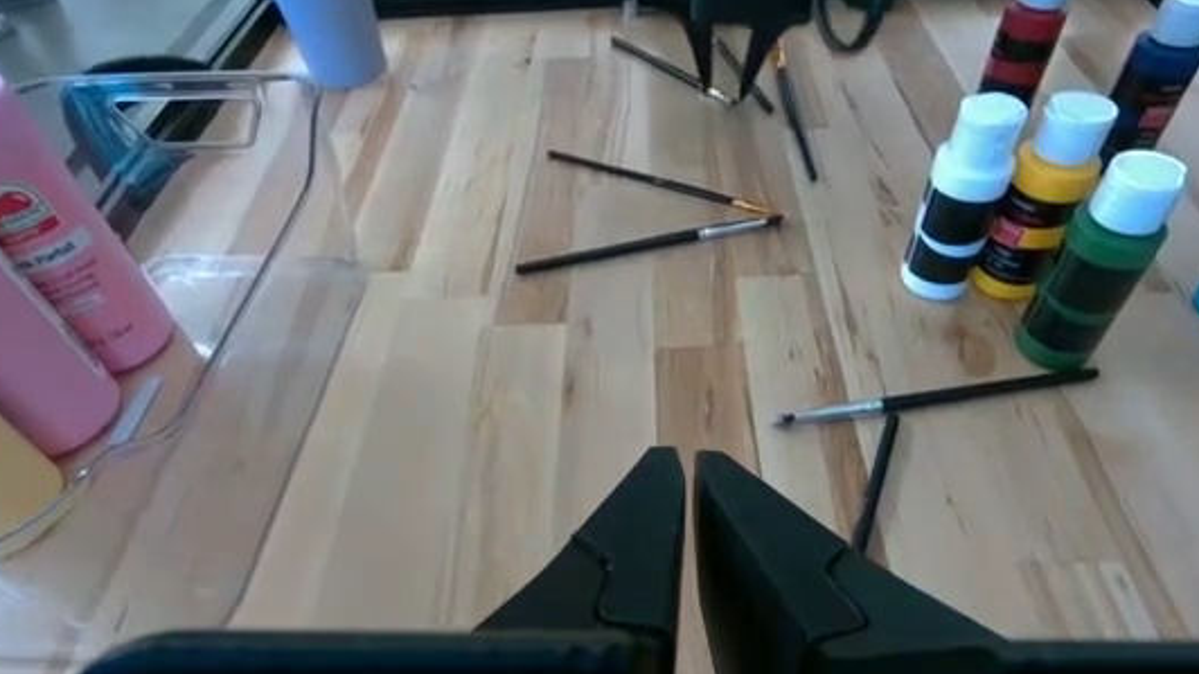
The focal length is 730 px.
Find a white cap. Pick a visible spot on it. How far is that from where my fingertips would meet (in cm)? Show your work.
Where the fingertips would meet: at (688, 497), depth ≈ 11.0 cm
White cap: at (1143, 183), depth ≈ 27.0 cm
Forward = object depth − fingertip depth = 27.0 − 11.0 = 16.0 cm
Right of the fingertips ≈ 18.5 cm
Down from the fingertips ≈ -8.8 cm
Distance = √(forward² + right² + down²) = √(16.0² + 18.5² + (-8.8)²) = 26.0 cm
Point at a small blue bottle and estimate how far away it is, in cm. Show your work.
Position in the image: (1168, 50)
Edges: (1127, 58), (1185, 88)
Size in the image = √((1185 − 1127)² + (88 − 58)²) = 65 px
Physical size ≈ 3.3 cm
Distance from the camera = focal length × physical size / size in the image = 730 × 3.3 / 65 = 37.1 cm
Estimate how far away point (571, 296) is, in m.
0.387
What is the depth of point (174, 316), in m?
0.392
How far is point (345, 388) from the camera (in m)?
0.352
